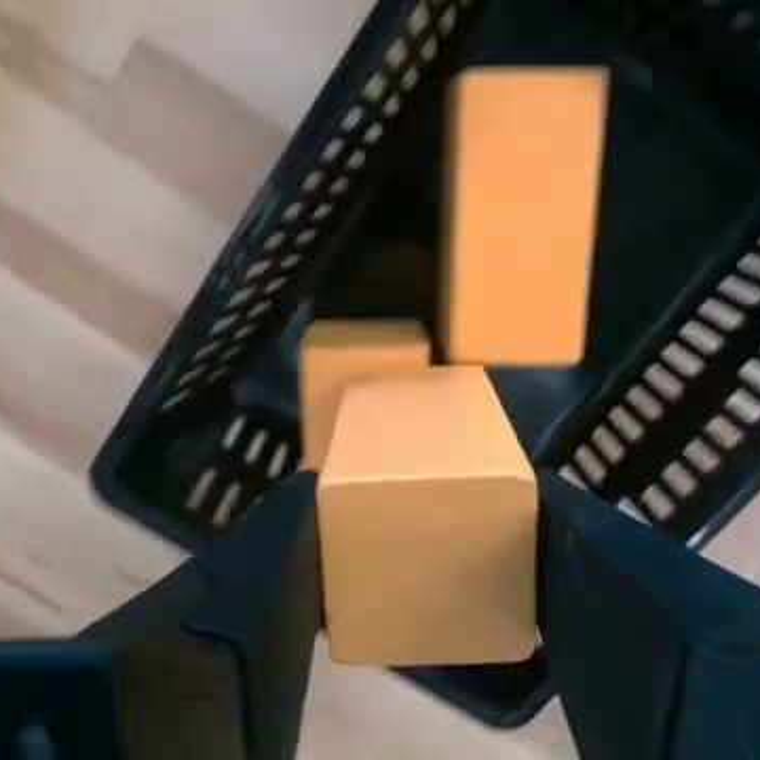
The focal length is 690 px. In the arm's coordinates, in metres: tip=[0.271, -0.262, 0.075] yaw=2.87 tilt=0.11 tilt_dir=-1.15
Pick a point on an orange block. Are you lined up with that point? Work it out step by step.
Orange block: pixel (427, 507)
Spot straight below the gripper: (428, 498)
Error right in the image ≈ -0.001 m
Error up in the image ≈ 0.006 m
Image right, in the arm's axes = (cos(yaw), sin(yaw)) = (cos(2.87), sin(2.87)) = (-0.963, 0.268)
Image up, in the arm's axes = (-sin(yaw), cos(yaw)) = (-0.268, -0.963)
Move = error right × image right + error up × image up = -0.001 × (-0.963, 0.268) + 0.006 × (-0.268, -0.963) = (-0.001, -0.006) m
Target = tip + move = (0.271, -0.262) + (-0.001, -0.006) = (0.270, -0.268) m
Distance to move = √((-0.001)² + (-0.006)²) = 0.006 m
Lined up (within 0.02 m)? 0.006 < 0.02, so yes
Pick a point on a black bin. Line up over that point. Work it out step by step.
Black bin: pixel (245, 402)
Spot straight below the gripper: (428, 498)
Error right in the image ≈ -0.047 m
Error up in the image ≈ -0.010 m (measured parallel to the ground, though from here the point appears above the landing spot)
Image right, in the arm's axes = (cos(yaw), sin(yaw)) = (cos(2.87), sin(2.87)) = (-0.963, 0.268)
Image up, in the arm's axes = (-sin(yaw), cos(yaw)) = (-0.268, -0.963)
Move = error right × image right + error up × image up = -0.047 × (-0.963, 0.268) + (-0.010) × (-0.268, -0.963) = (0.048, -0.003) m
Target = tip + move = (0.271, -0.262) + (0.048, -0.003) = (0.319, -0.265) m
Distance to move = √(0.048² + (-0.003)²) = 0.048 m
Lined up already (within 0.02 m)? 0.048 ≥ 0.02, so no
